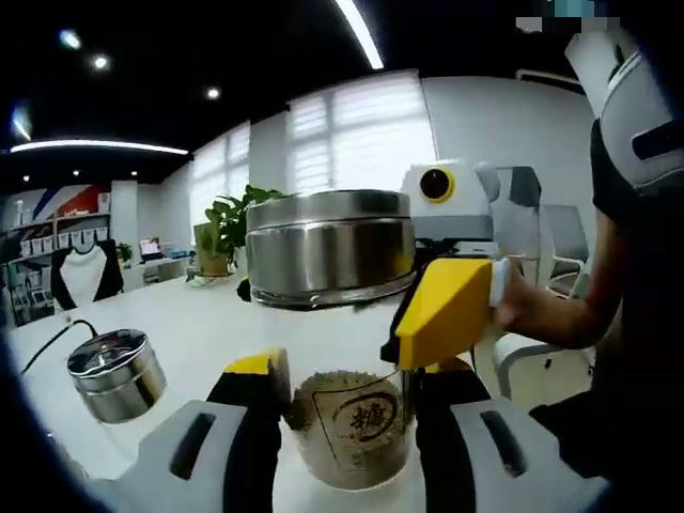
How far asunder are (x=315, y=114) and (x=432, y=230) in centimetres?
279.9

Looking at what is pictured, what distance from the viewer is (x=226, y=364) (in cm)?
24.1

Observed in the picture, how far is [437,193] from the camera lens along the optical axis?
0.150 meters

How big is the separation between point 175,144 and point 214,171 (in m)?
1.324

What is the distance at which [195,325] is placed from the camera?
363 mm

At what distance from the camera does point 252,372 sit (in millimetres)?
80

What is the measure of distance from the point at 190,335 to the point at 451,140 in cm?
240.2

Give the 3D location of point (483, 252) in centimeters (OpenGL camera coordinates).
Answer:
(8.1, 0.1, -11.9)

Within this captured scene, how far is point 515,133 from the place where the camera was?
1580mm

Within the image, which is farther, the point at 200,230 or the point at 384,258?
the point at 200,230

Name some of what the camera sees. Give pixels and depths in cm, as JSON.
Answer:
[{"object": "seasoning bottle", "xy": [344, 417], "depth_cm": 6.9}]

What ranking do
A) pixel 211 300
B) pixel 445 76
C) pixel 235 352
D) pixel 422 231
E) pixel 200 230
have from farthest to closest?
pixel 445 76, pixel 200 230, pixel 211 300, pixel 235 352, pixel 422 231

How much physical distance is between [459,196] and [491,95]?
8.614 ft

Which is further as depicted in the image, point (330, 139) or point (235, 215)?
point (330, 139)

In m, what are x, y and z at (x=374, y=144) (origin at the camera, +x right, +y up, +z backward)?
(0.273, 1.174, -2.198)

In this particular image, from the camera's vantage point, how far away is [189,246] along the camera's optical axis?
11.443ft

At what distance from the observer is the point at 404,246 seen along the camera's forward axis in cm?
6.6

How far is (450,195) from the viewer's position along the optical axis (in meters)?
0.144
